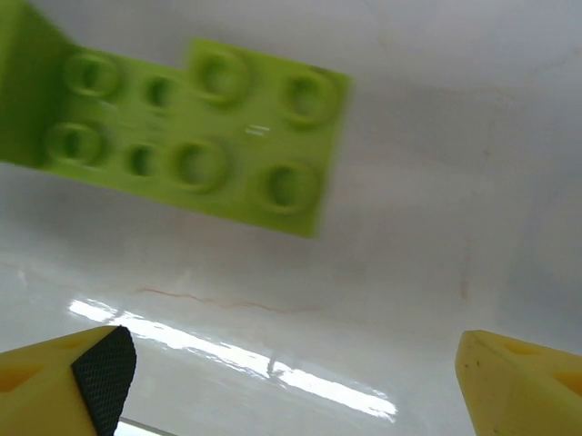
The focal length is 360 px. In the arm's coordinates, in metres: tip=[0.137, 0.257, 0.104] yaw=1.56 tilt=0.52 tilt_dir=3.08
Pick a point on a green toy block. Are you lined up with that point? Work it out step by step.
Green toy block: at (200, 136)
Going straight down, the gripper lands at: (288, 291)
Gap right in the picture ≈ -0.022 m
Gap up in the picture ≈ 0.052 m
Picture right, in the arm's axes = (cos(yaw), sin(yaw)) = (cos(1.56), sin(1.56)) = (0.011, 1.000)
Picture up, in the arm's axes = (-sin(yaw), cos(yaw)) = (-1.000, 0.011)
Move = gap right · picture right + gap up · picture up = -0.022 · (0.011, 1.000) + 0.052 · (-1.000, 0.011) = (-0.052, -0.021) m
Goal = tip + move = (0.137, 0.257) + (-0.052, -0.021) = (0.085, 0.236) m
Length of the move = √((-0.052)² + (-0.021)²) = 0.056 m
Lined up (within 0.02 m)? 0.056 ≥ 0.02, so no
